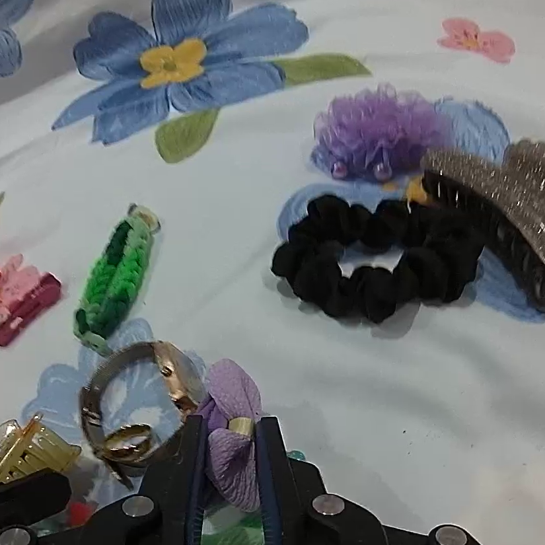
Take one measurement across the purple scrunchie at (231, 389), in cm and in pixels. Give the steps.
Actual size: about 4.6 cm
Edge pixels: (227, 501), (230, 360)
Size in pixels = sqrt((230 - 227)^2 + (501 - 360)^2) = 141 px
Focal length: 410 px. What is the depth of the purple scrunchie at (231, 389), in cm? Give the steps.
Distance = focal length * actual size / size in pixels = 410 * 4.6 / 141 = 13.4 cm
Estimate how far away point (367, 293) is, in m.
0.15
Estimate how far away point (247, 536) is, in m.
0.12
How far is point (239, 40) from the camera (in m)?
0.35
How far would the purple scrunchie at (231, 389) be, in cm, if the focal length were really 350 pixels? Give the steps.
Distance = focal length * actual size / size in pixels = 350 * 4.6 / 141 = 11.4 cm
